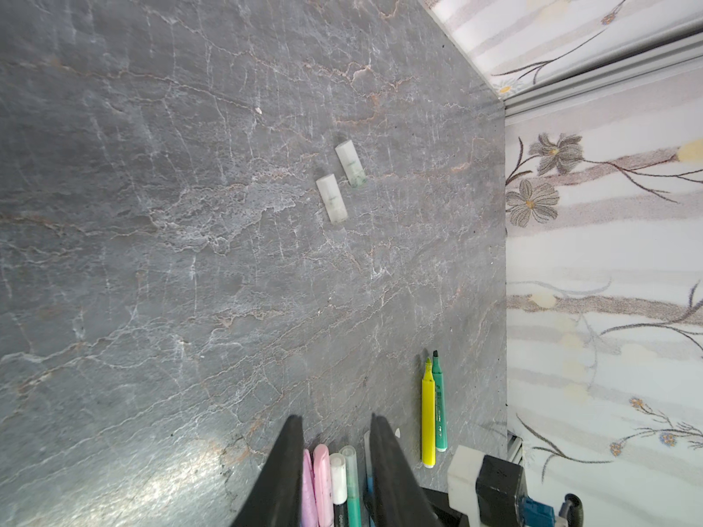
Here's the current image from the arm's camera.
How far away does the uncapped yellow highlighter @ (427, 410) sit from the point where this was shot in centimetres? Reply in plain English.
Roughly 35.8 centimeters from the viewpoint.
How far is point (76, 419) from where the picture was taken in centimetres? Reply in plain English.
It's roughly 12.9 centimeters from the lens.
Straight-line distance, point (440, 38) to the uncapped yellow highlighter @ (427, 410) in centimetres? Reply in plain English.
Estimated: 45.5 centimeters.
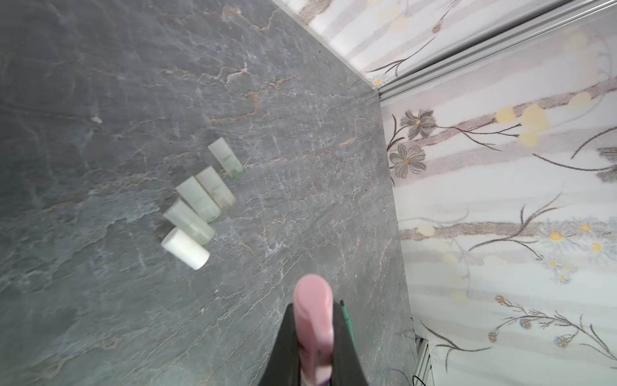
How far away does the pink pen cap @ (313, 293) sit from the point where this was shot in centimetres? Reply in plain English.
Roughly 6.5 centimeters from the viewpoint.
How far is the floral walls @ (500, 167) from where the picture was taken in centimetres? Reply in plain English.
It's roughly 53.8 centimeters from the lens.
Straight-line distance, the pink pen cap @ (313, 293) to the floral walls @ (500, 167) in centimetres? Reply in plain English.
Estimated: 66.7 centimeters.
